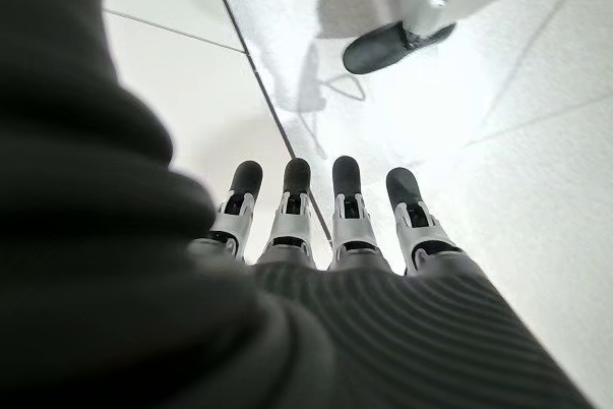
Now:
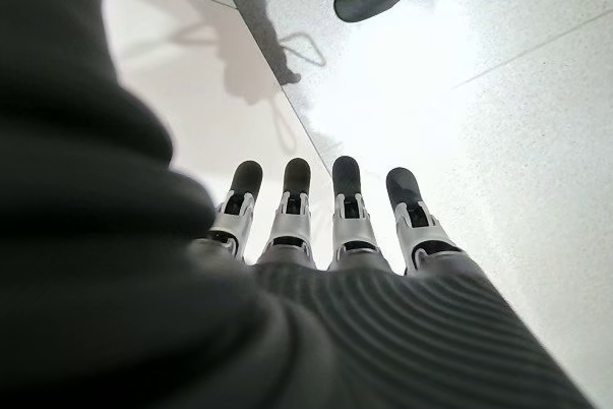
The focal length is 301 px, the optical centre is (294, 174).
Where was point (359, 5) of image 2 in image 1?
[366, 59]
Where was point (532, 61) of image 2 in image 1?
[546, 129]
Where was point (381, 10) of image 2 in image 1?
[389, 64]
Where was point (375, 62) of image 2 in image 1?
[380, 114]
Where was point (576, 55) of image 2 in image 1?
[595, 128]
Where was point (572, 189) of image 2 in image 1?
[588, 271]
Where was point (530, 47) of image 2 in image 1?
[544, 115]
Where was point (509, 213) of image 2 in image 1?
[517, 288]
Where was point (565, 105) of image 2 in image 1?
[582, 178]
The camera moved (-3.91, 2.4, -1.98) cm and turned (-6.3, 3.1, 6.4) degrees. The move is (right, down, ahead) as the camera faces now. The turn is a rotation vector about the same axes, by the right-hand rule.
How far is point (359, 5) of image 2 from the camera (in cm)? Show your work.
In image 1: (366, 59)
Lens distortion: small
Without the rotation = (366, 59) rotated by (6.3, -3.1, -6.4) degrees = (337, 14)
Shift in x = 337 − 359 = -22 px
Pixels from centre = 337 − 294 = 43 px
Depth = (focal length × move right − pixels from centre × move ahead) / shift = (301 × (-3.91) − 43 × (-1.98)) / (-22) = (-1176.91 − (-85.14)) / (-22) = -1091.77 / (-22) = 49.6 cm
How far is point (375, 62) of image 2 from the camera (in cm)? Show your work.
In image 1: (380, 114)
Lens distortion: small
Without the rotation = (380, 114) rotated by (6.3, -3.1, -6.4) degrees = (356, 71)
Shift in x = 356 − 375 = -19 px
Pixels from centre = 356 − 294 = 62 px
Depth = (focal length × move right − pixels from centre × move ahead) / shift = (301 × (-3.91) − 62 × (-1.98)) / (-19) = (-1176.91 − (-122.76)) / (-19) = -1054.15 / (-19) = 55.5 cm
